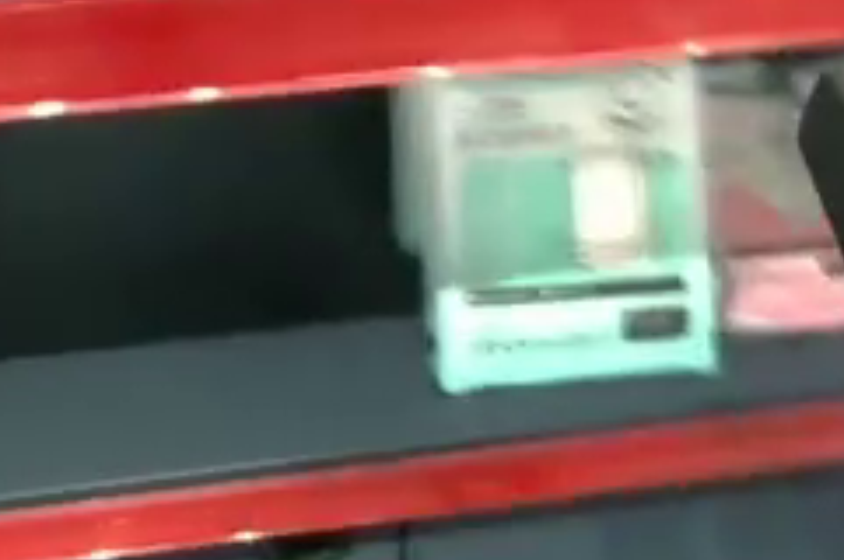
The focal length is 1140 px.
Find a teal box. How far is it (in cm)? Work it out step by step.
Position in the image: (548, 159)
Opposite edges: (403, 238), (707, 215)
Span in the image = √((707 − 403)² + (238 − 215)²) = 305 px
Real span ≈ 18.5 cm
Depth = focal length × real span / span in the image = 1140 × 18.5 / 305 = 69.1 cm
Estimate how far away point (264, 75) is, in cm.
35.4
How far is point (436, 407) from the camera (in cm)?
67.4
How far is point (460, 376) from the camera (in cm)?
66.8
